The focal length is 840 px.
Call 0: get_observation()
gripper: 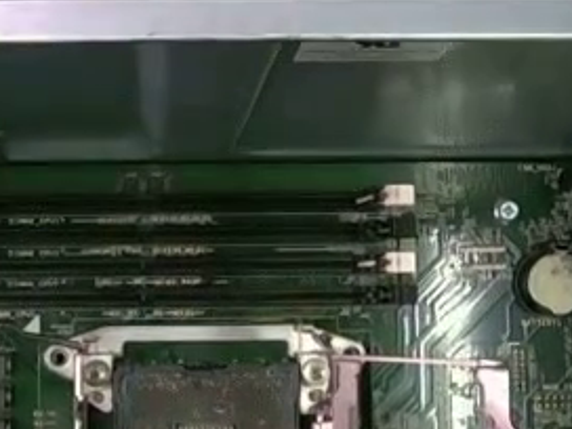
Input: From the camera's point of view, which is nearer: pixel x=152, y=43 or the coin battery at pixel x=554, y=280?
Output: pixel x=152, y=43
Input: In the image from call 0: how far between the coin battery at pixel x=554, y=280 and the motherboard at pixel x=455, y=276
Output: about 0.030 m
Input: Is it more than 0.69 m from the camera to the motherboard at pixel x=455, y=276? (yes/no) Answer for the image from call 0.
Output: no
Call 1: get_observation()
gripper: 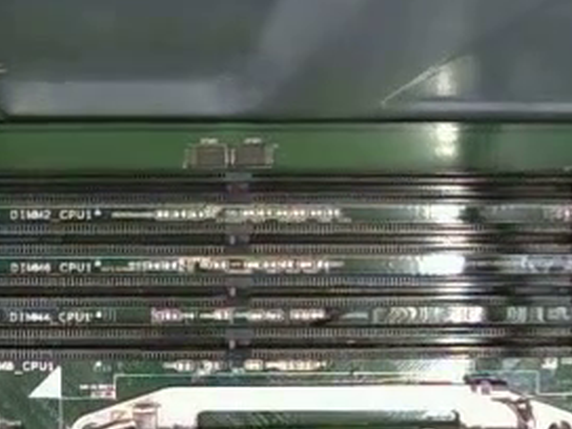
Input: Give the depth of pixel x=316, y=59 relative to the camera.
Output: about 0.130 m
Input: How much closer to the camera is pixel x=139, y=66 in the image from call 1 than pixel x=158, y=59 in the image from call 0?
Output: 0.034 m
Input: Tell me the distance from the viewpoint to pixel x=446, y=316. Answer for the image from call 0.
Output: about 0.281 m
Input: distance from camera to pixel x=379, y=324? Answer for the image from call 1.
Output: about 0.171 m
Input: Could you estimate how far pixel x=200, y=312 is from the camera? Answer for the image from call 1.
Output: about 0.165 m
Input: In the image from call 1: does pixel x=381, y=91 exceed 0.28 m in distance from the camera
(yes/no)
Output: no
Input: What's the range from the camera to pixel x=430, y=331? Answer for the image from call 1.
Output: about 0.173 m
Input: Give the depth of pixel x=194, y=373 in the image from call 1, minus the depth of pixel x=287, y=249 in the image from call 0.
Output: -0.109 m
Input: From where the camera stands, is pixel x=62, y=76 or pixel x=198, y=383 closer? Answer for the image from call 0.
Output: pixel x=62, y=76
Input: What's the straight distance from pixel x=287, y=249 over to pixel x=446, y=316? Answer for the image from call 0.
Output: about 0.056 m
